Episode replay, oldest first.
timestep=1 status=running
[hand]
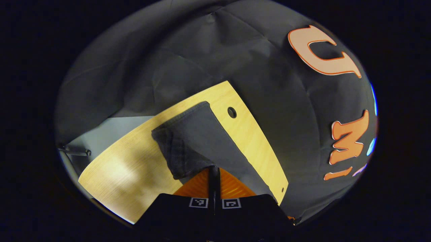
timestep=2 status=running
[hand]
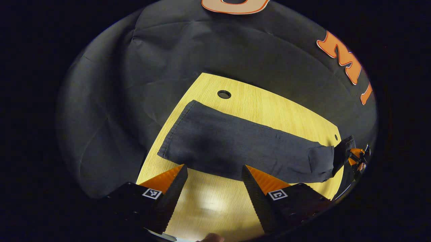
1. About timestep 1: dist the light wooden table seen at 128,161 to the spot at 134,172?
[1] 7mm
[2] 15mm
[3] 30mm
[3]
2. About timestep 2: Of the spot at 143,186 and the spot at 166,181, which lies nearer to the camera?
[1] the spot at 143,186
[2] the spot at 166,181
[1]
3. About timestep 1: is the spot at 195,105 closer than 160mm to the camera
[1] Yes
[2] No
[2]
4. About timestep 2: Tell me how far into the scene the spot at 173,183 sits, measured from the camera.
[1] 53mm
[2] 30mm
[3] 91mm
[3]
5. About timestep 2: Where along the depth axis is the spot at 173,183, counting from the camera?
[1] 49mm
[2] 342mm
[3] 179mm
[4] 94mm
[4]
